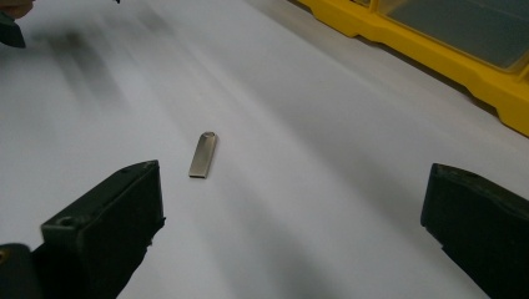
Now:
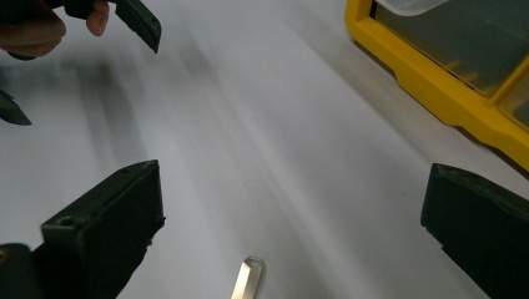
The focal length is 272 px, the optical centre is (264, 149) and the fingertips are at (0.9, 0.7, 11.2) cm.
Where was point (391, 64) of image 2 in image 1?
[306, 1]
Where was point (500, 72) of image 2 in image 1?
out of view
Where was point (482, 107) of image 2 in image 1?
[367, 14]
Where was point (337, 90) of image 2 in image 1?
[269, 27]
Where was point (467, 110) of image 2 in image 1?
[357, 18]
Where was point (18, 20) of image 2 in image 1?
out of view
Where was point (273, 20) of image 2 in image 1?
out of view
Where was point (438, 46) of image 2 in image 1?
out of view
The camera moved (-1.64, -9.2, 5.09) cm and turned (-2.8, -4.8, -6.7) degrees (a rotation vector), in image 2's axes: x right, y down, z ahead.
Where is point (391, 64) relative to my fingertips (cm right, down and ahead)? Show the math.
Same point in image 1: (306, 1)
Lens distortion: small
With the camera's turn undone = (306, 1) rotated by (2.8, 4.8, 6.7) degrees = (350, -12)
Disparity in y = -12 - 64 = -76 px
Pixels from centre = -12 - 149 = -161 px
Depth = (focal length · move down - pixels from centre · move ahead) / disparity = (272 · (-9.2) - (-161) · 5.09) / (-76) = (-2502.4 - (-819.49)) / (-76) = -1682.91 / (-76) = 22.1 cm
Right of the camera = (x - centre x) · depth / focal length = (391 - 264) · 22.1 / 272 = 10.3 cm
Down from the camera = (y - centre y) · depth / focal length = (64 - 149) · 22.1 / 272 = -6.9 cm
From the fingertips = (right, down, depth) - fingertips = (10.3, -6.9, 22.1) - (0.9, 0.7, 11.2) = (9.4, -7.6, 10.9) cm
Would the fingertips close on that exact spot? no
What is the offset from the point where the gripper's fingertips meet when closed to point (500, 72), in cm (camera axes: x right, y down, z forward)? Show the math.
Same point in image 1: out of view, so can't triangulate
Depth ≈ 16.2 cm
Right of the camera = (x - centre x) · depth / focal length = (500 - 264) · 16.2 / 272 = 14.1 cm
Down from the camera = (y - centre y) · depth / focal length = (72 - 149) · 16.2 / 272 = -4.6 cm
From the fingertips = (right, down, depth) - fingertips = (14.1, -4.6, 16.2) - (0.9, 0.7, 11.2) = (13.2, -5.3, 5.0) cm
Would the fingertips close on that exact spot? no
